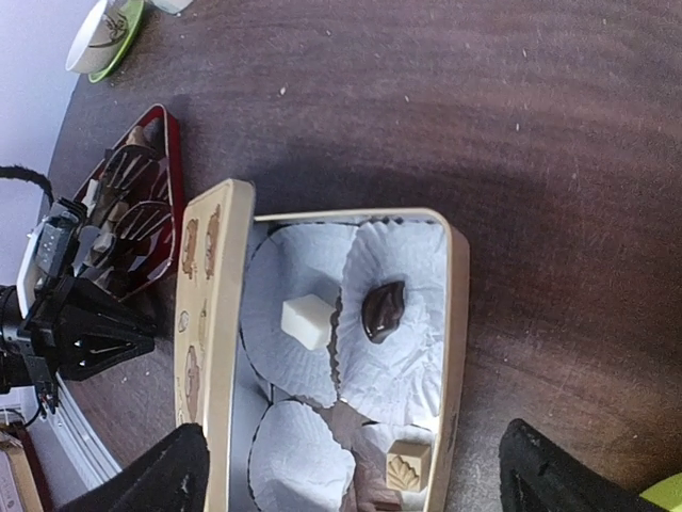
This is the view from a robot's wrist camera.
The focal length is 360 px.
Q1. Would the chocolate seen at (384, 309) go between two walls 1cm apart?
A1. No

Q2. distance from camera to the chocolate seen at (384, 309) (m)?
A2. 0.172

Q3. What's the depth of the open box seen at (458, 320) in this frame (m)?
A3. 0.148

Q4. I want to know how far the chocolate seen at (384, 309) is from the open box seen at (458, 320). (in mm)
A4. 38

